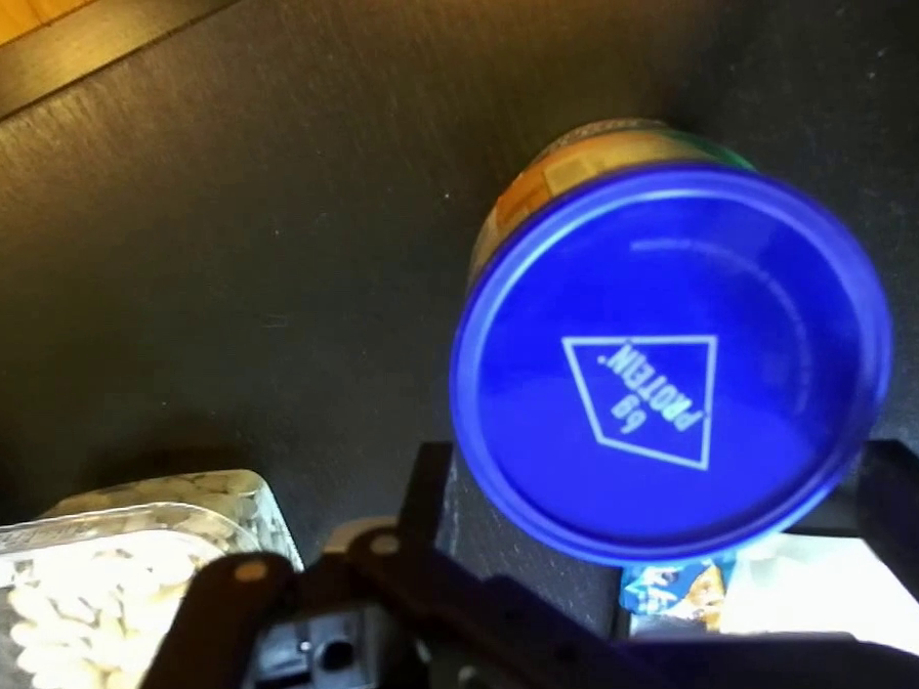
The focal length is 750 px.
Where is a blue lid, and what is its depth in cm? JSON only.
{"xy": [668, 358], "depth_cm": 15.2}
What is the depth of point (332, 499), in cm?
31.3
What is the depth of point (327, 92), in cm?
25.0
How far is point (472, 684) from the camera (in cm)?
9.5
